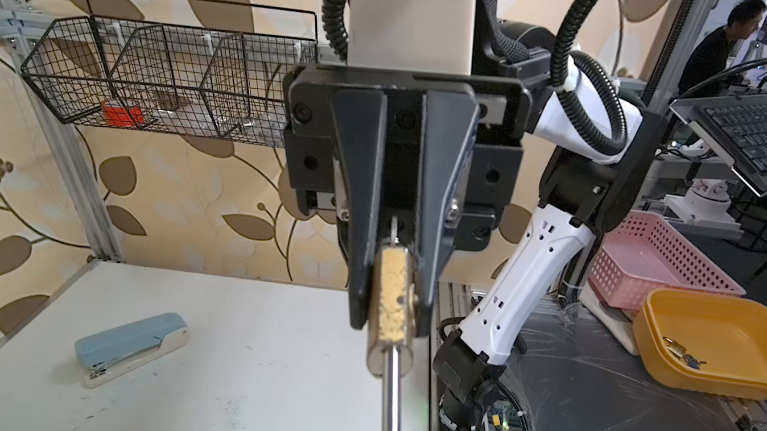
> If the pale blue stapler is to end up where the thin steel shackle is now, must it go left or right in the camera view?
right
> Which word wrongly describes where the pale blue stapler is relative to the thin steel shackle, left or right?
right
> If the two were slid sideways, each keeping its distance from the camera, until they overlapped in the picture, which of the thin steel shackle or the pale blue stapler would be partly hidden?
the pale blue stapler
